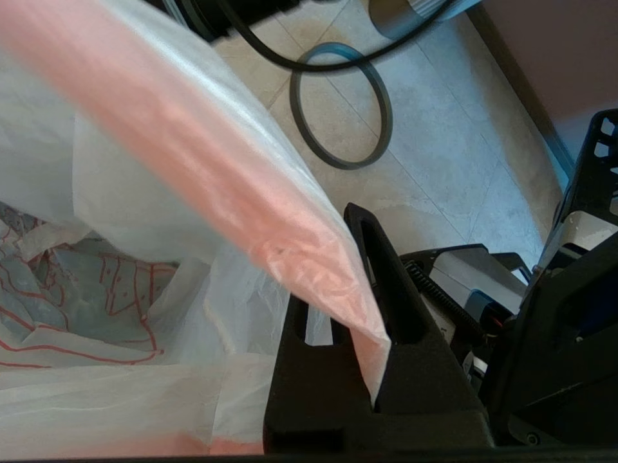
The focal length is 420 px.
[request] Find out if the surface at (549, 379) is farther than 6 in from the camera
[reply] yep
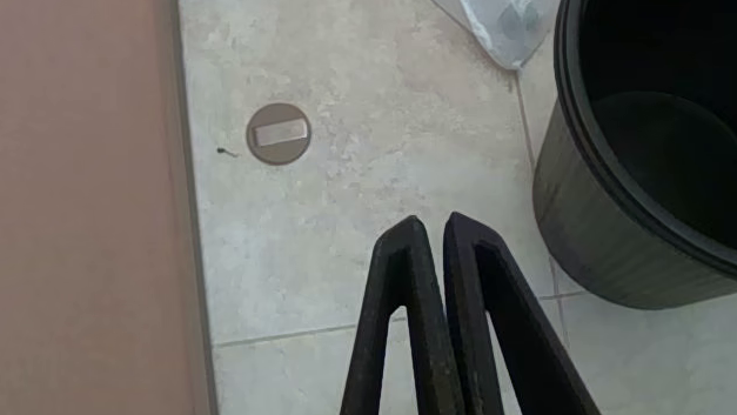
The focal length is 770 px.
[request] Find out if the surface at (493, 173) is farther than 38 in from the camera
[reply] nope
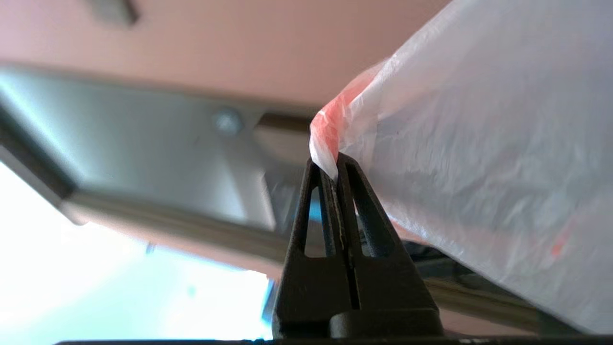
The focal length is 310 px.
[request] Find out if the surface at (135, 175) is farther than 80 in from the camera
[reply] nope
